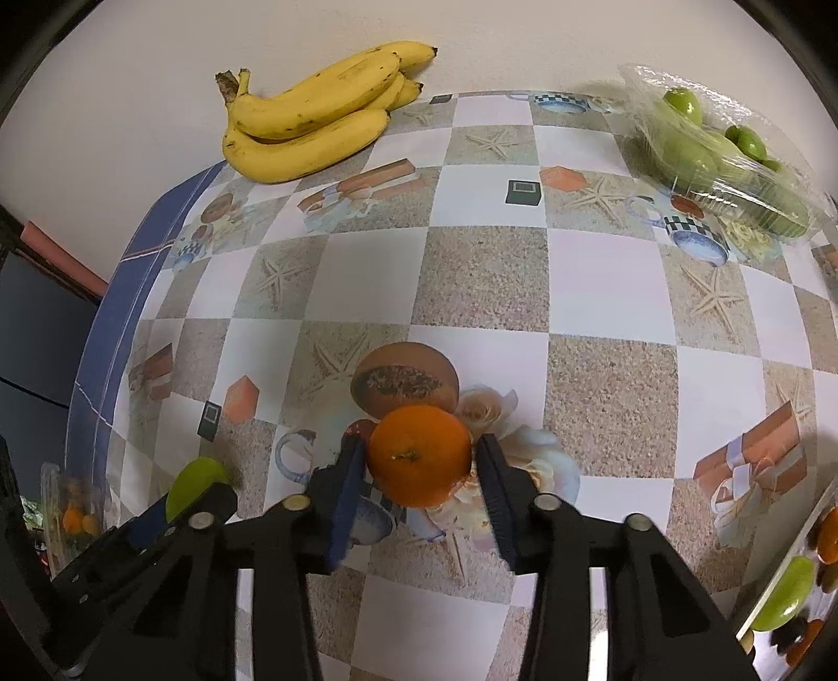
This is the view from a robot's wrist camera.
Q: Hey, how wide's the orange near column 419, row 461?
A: Approximately 3.7 centimetres.
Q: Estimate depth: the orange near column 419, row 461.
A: It's 10.4 centimetres away.
